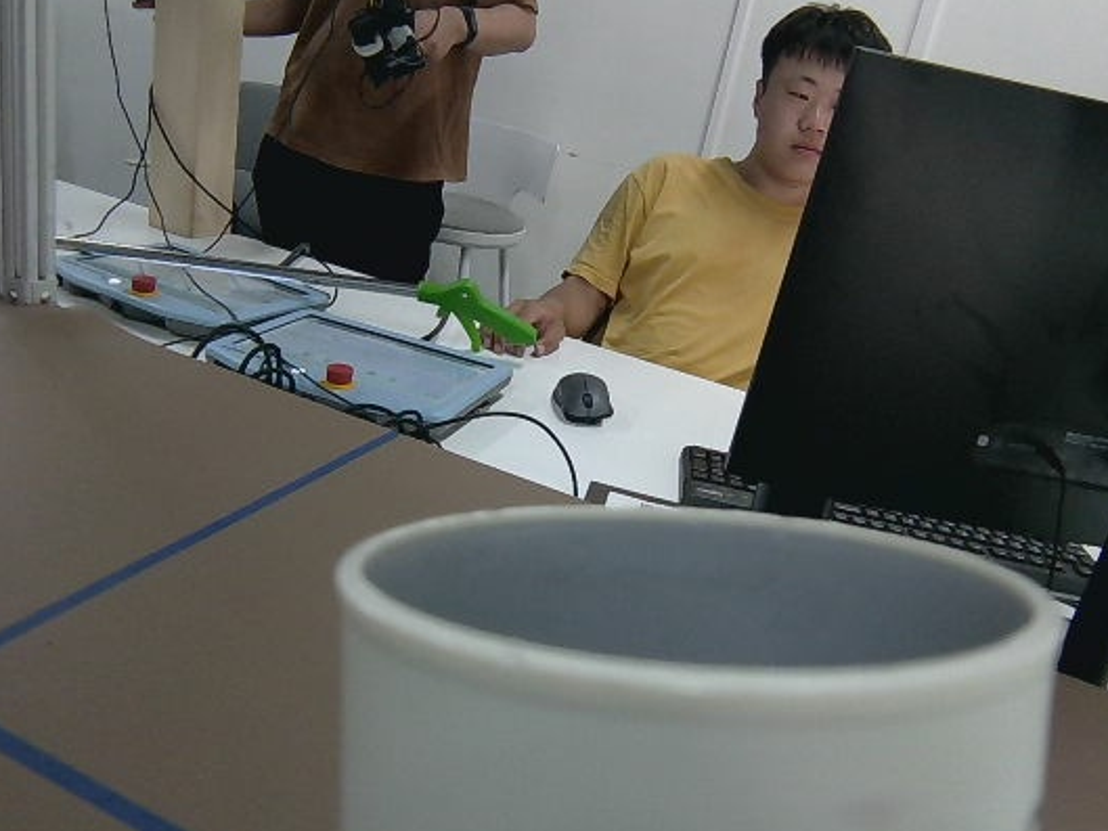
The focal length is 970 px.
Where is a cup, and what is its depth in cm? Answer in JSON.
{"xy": [635, 719], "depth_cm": 9.2}
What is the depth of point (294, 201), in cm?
191.0
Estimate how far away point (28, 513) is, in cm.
57.7
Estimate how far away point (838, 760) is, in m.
0.09
